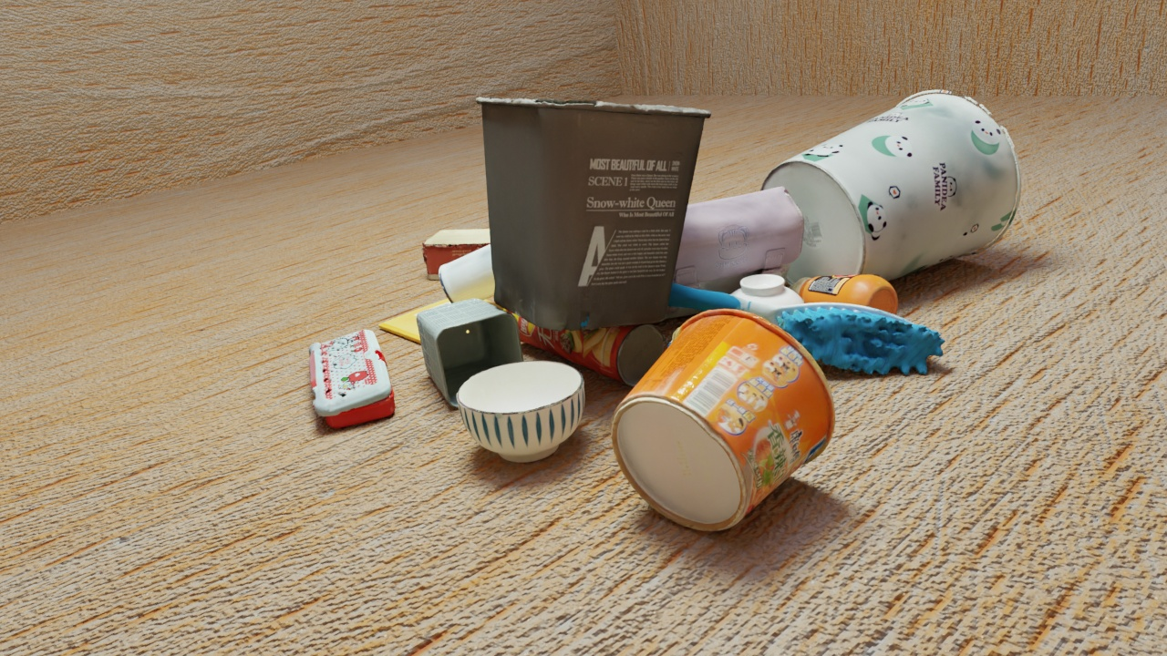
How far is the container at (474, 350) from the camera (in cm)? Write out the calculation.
Edges: (432, 308), (457, 406)
Physical span parallel to the image plane: about 11.2 cm
Span in the image = sqrt((457 - 432)^2 + (406 - 308)^2) = 101 px
Focal length: about 840 px
Distance from the camera = focal length * physical span / span in the image = 840 * 11.2 / 101 = 93.1 cm
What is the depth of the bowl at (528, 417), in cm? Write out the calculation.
Edges: (458, 408), (584, 408)
Physical span parallel to the image plane: about 11.6 cm
Span in the image = 584 - 458 = 126 px
Distance from the camera = focal length * physical span / span in the image = 840 * 11.6 / 126 = 77.3 cm
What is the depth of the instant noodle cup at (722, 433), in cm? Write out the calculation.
Edges: (798, 341), (642, 497)
Physical span parallel to the image plane: about 17.0 cm
Span in the image = sqrt((798 - 642)^2 + (497 - 341)^2) = 221 px
Distance from the camera = focal length * physical span / span in the image = 840 * 17.0 / 221 = 64.6 cm
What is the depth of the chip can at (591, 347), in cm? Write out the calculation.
Edges: (519, 338), (665, 348)
Physical span parallel to the image plane: about 16.5 cm
Span in the image = sqrt((665 - 519)^2 + (348 - 338)^2) = 146 px
Distance from the camera = focal length * physical span / span in the image = 840 * 16.5 / 146 = 94.9 cm
